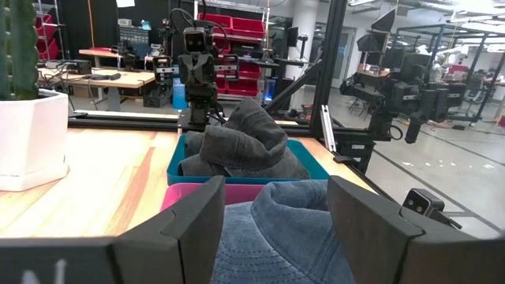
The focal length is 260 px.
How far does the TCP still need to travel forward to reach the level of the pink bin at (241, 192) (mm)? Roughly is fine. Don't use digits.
Two hundred twenty-four millimetres
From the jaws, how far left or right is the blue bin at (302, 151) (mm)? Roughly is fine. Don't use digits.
Eighty-eight millimetres right
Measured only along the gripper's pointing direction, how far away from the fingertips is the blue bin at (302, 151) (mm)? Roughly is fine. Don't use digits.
Four hundred millimetres
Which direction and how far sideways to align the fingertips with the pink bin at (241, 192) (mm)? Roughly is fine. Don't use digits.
Thirty-one millimetres left
